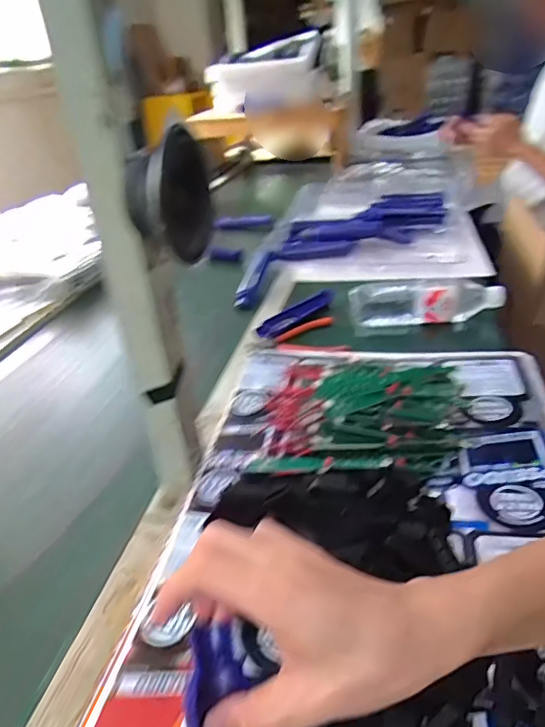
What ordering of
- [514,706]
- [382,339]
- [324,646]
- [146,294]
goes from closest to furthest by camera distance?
[324,646], [514,706], [146,294], [382,339]

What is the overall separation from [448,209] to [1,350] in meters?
0.98

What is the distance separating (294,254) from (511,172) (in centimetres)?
71.5

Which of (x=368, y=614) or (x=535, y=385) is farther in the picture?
(x=535, y=385)

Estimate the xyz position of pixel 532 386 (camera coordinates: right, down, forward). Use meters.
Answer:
(0.312, 0.028, 0.616)

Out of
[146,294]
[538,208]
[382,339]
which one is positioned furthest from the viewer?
[538,208]

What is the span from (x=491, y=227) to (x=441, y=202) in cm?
41.2

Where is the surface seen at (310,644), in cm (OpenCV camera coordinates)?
(1.9, 13.5, 24.7)

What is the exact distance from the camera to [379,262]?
1.00m

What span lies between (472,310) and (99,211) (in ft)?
1.93

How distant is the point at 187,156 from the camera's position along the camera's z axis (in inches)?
15.30

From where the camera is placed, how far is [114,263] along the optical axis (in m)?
0.42

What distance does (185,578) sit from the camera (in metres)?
0.26

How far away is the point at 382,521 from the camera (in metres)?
0.44

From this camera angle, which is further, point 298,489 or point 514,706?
point 298,489

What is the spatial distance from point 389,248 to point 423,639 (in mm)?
906

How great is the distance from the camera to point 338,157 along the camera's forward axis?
7.305 feet

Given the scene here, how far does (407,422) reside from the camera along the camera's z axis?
0.53 m

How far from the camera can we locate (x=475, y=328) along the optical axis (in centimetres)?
78.0

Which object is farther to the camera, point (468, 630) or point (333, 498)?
point (333, 498)

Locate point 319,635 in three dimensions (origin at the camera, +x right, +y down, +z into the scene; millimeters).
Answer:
(23, 131, 248)

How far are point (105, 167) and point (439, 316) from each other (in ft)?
1.85

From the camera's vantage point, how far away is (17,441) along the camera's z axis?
24.69 inches
